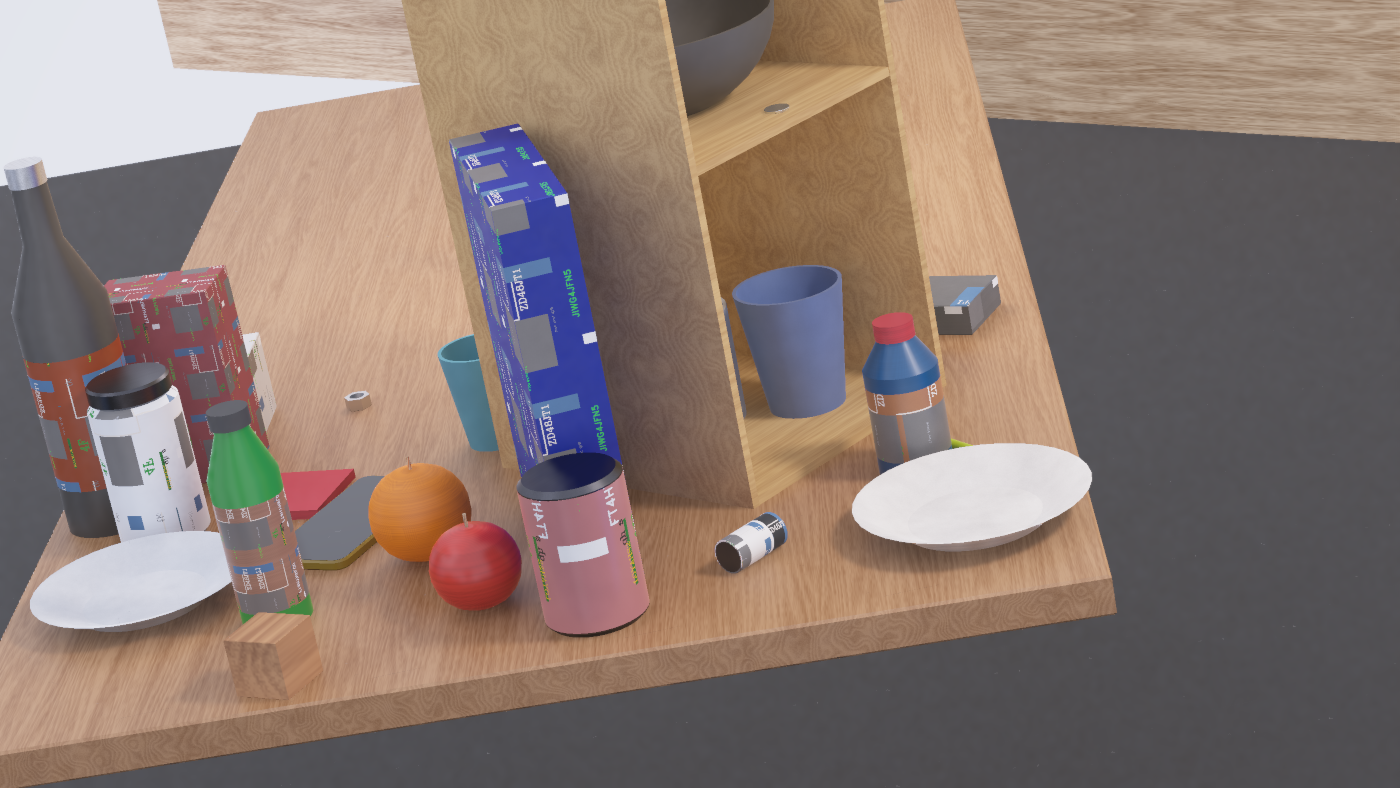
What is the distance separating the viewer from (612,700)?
4.210 metres

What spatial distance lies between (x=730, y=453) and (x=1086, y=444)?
7.845 feet

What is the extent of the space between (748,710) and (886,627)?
1933mm

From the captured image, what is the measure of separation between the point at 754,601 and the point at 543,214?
303 mm

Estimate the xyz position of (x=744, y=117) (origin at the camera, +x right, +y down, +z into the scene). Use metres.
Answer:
(0.033, -0.204, 2.405)

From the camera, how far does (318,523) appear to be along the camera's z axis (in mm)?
2502

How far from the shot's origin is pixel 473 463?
2.585 metres

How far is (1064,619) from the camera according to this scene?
219.3 cm

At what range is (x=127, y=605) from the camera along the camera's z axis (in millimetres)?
2429

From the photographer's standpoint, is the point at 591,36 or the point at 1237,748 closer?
the point at 591,36

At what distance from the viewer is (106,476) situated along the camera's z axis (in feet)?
8.249

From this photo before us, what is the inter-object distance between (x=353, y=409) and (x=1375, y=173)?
3.231 meters

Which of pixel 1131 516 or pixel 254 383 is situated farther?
pixel 1131 516

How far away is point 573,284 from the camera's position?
7.329ft

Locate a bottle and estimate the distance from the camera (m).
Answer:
(904,394), 2.366 m

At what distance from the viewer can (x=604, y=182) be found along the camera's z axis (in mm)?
2366

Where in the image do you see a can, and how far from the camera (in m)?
(583, 544), 2.209 m

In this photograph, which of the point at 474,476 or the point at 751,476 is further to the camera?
the point at 474,476

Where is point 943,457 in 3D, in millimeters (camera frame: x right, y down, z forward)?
(177, 46, 2372)
